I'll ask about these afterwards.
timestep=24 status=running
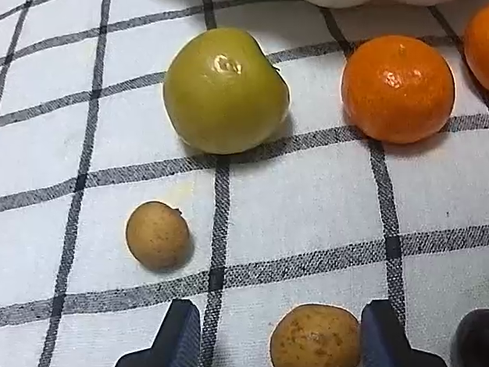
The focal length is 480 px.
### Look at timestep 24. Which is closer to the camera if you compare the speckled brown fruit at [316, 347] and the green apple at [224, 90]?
The speckled brown fruit

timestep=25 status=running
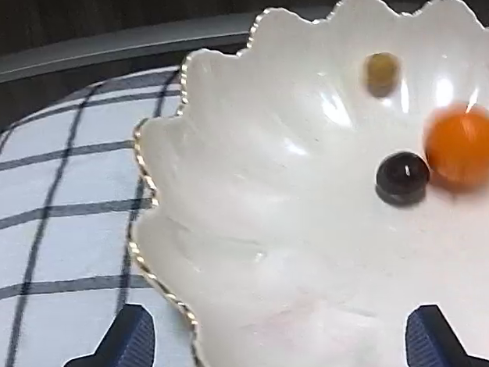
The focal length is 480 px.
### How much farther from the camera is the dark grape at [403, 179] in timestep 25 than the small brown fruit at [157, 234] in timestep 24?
9.1cm

